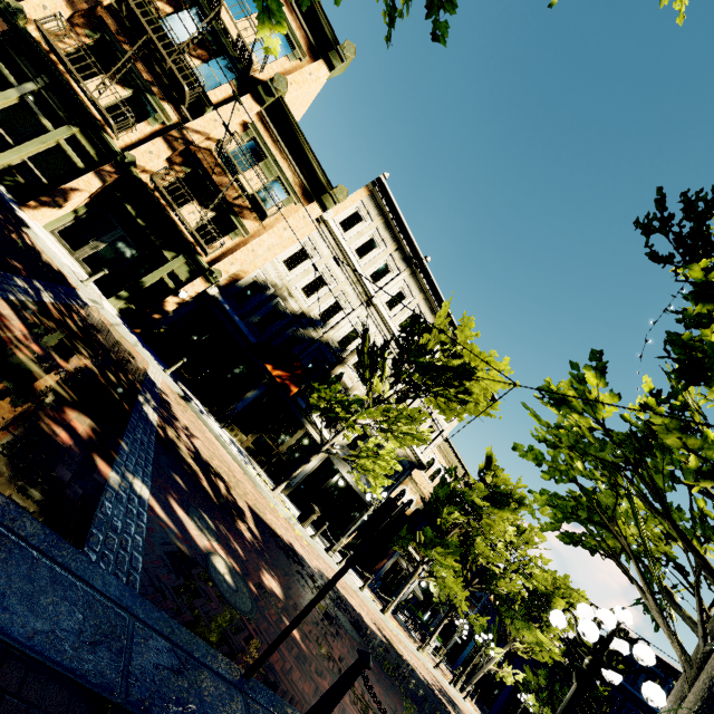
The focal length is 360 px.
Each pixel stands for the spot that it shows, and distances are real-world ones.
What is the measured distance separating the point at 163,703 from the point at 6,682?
987 mm

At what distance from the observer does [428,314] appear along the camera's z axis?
72.4 ft

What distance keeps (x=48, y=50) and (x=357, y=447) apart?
20.9 m

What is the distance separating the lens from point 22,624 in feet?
5.94

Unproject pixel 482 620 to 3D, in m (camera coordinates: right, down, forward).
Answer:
(7.12, 14.97, 20.25)

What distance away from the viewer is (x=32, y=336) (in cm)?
521

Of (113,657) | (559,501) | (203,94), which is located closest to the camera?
(113,657)

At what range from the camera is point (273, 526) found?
10.6 metres

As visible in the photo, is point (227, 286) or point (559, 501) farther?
point (227, 286)

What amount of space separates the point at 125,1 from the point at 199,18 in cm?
293

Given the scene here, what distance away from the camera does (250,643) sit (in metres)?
4.08

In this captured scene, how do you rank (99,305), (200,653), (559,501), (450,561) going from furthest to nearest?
1. (450,561)
2. (99,305)
3. (559,501)
4. (200,653)

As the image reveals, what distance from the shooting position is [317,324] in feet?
61.9

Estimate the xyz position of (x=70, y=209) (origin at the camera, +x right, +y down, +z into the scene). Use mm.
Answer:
(-10978, -5671, 13695)

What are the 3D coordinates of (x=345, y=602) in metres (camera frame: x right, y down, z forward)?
(-0.38, 7.89, 11.45)

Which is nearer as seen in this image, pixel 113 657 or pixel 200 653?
pixel 113 657

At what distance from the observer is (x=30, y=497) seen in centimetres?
275

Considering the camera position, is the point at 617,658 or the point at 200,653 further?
the point at 617,658

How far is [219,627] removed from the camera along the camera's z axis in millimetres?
3742

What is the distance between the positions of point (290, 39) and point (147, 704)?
70.8ft

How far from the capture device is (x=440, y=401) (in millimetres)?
16125

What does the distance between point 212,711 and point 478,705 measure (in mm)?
41535

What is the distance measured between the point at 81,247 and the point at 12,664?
1676 cm
